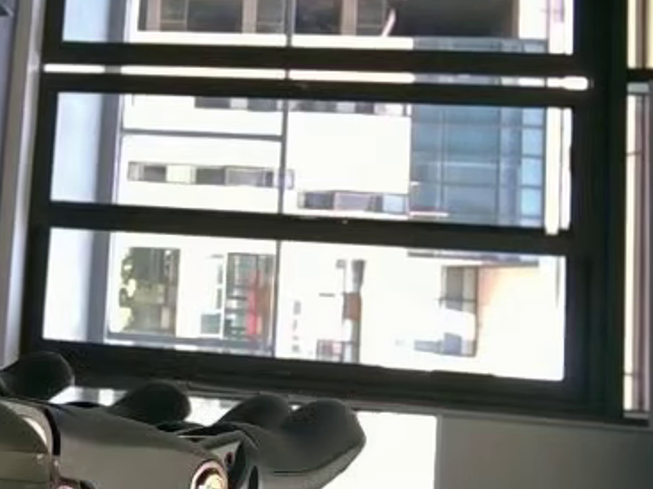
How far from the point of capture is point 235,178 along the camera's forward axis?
3024 mm

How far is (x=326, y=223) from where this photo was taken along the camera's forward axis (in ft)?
9.92

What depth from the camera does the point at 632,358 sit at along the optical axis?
2992mm

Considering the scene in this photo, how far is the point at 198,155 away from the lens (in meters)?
3.02

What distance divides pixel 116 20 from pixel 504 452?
222.3 cm

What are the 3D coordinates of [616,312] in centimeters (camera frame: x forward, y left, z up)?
(298.0, -98.8, -23.1)

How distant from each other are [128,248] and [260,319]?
59.8 cm

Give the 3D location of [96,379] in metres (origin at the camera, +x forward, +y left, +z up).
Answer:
(2.973, 0.910, -0.543)

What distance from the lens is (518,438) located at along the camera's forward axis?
9.723 feet

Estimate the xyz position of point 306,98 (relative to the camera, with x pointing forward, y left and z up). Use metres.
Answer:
(3.022, 0.083, 0.569)

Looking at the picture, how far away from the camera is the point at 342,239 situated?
9.895 ft

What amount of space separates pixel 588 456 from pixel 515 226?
0.83 meters

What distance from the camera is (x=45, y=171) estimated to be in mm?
2947

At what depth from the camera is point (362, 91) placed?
118.97 inches

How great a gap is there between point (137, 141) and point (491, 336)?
1.54 m

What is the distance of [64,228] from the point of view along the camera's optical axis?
2.98 meters

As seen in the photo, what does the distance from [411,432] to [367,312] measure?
468 millimetres

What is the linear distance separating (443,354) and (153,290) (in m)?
1.12
